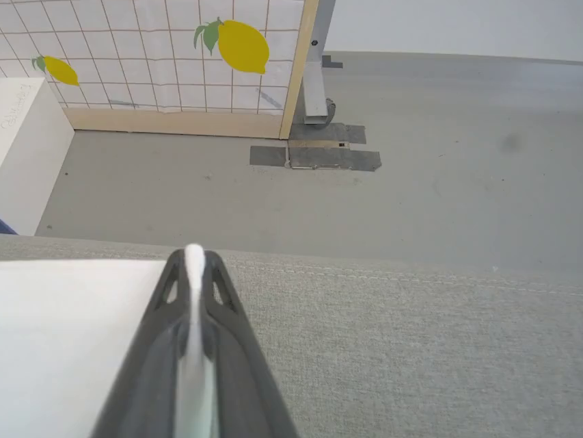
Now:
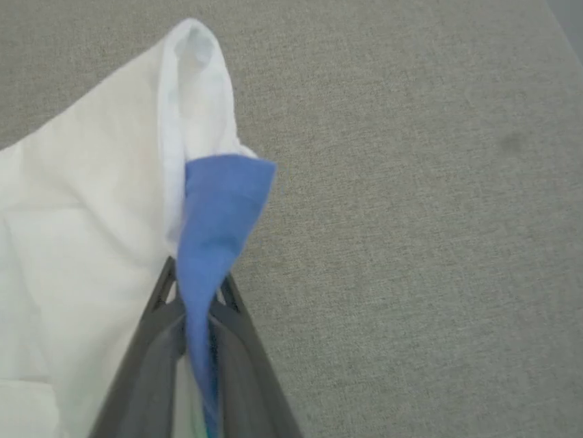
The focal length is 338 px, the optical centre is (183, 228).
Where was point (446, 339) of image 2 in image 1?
out of view
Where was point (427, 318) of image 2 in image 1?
out of view
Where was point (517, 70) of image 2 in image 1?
out of view
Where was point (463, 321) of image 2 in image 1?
out of view
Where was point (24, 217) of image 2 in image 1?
out of view
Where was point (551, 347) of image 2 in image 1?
out of view
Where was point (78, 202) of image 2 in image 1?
out of view
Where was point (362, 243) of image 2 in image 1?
out of view
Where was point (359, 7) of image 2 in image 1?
out of view
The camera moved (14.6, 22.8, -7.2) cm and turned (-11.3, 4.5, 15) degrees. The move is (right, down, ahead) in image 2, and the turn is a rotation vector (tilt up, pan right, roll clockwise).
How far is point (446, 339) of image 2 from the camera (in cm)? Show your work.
Same point in image 1: out of view, so can't triangulate
Estimated depth ≈ 15.9 cm
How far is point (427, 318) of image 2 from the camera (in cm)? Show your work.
Same point in image 1: out of view, so can't triangulate
Estimated depth ≈ 16.2 cm
